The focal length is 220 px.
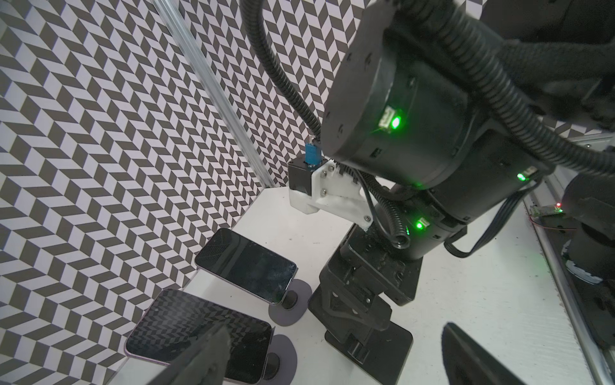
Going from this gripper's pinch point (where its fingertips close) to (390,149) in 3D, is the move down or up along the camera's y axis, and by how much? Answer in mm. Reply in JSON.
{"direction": "up", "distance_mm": 75}

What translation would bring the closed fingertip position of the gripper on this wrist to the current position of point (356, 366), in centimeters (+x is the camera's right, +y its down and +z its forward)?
(3.4, 14.7, 19.7)

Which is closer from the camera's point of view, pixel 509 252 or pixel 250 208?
pixel 509 252

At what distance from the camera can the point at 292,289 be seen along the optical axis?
0.415m

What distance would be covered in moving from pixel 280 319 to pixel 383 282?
0.933ft

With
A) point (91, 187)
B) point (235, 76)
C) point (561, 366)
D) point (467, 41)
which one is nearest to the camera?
point (467, 41)

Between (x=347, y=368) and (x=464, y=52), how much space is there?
1.099 feet

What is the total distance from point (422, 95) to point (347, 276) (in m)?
0.128

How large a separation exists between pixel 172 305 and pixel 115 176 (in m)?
0.368

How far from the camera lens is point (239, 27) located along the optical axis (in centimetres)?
52.2

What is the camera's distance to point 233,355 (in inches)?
10.37

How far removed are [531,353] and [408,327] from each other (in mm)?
134

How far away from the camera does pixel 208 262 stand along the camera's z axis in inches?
13.11

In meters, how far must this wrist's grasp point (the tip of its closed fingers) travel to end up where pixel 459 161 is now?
0.096

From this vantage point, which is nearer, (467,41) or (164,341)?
(467,41)

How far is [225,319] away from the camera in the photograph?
27.9 centimetres

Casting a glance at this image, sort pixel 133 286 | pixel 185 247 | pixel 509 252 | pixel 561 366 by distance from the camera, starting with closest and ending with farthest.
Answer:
1. pixel 561 366
2. pixel 509 252
3. pixel 133 286
4. pixel 185 247

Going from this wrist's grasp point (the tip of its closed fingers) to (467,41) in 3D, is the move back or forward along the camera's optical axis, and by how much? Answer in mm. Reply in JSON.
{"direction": "back", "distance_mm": 18}

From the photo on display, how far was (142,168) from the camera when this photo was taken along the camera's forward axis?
1.601 feet

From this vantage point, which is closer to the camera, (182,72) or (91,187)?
(91,187)

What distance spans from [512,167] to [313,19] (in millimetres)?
528

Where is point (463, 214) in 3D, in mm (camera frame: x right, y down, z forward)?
(81, 2, 134)

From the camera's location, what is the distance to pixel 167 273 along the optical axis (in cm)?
52.4

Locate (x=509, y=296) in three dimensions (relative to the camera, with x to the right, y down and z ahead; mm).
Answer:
(241, 108, 292)

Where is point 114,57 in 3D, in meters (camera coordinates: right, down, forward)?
(-0.451, -0.296, 0.451)

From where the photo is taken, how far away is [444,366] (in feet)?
0.279

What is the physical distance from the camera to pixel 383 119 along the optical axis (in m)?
0.085
